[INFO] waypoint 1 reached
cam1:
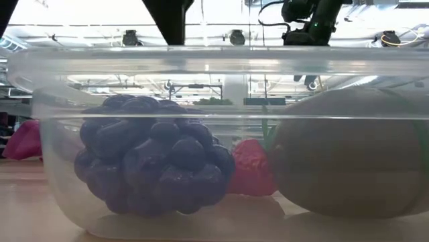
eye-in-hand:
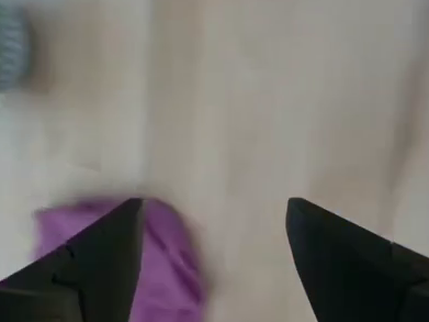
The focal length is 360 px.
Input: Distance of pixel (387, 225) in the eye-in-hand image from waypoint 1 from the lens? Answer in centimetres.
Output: 24
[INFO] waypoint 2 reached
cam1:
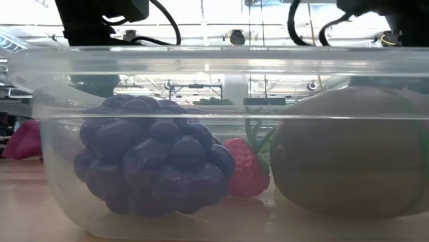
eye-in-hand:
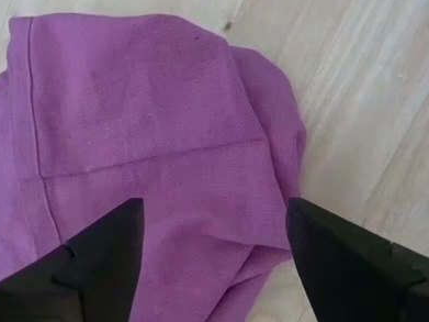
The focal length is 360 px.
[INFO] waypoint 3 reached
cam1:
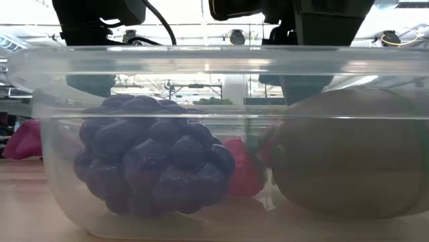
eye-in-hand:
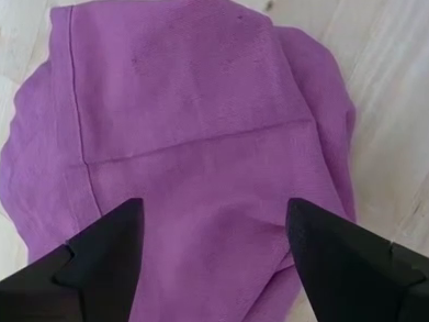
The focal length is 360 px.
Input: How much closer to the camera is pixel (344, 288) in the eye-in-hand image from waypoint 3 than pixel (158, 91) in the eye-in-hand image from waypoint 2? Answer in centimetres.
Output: 8
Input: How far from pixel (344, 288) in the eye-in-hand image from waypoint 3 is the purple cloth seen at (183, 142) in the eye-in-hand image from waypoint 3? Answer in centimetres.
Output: 10
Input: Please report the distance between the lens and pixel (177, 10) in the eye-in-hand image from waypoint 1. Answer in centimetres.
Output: 27
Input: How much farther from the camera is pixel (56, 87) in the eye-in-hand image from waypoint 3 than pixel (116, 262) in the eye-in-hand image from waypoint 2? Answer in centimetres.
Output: 10
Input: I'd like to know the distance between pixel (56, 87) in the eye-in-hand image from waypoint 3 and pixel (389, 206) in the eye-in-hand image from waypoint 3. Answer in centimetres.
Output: 17
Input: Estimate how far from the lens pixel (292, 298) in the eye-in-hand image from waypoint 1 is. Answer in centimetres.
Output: 28
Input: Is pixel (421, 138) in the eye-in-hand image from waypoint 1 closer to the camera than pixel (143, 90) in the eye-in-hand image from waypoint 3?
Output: No
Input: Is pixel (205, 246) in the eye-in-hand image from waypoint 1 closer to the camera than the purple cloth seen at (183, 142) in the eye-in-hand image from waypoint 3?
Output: No
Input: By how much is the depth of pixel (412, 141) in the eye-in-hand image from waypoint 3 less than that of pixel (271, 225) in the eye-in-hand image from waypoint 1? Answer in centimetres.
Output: 11
